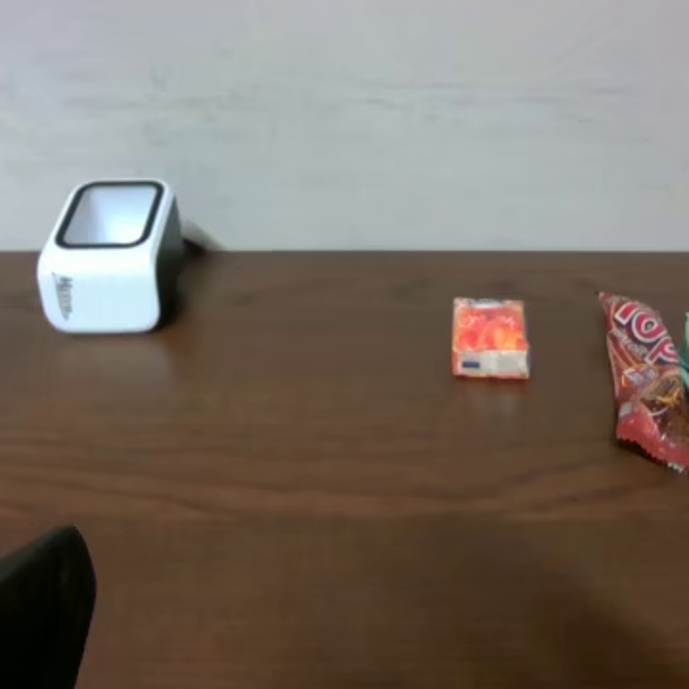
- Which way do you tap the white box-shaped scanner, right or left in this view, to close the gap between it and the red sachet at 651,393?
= right
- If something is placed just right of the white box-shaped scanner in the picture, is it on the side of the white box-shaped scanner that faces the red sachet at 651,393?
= yes
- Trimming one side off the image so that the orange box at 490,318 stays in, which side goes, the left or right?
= left
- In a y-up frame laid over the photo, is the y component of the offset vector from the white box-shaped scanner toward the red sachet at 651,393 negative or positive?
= negative
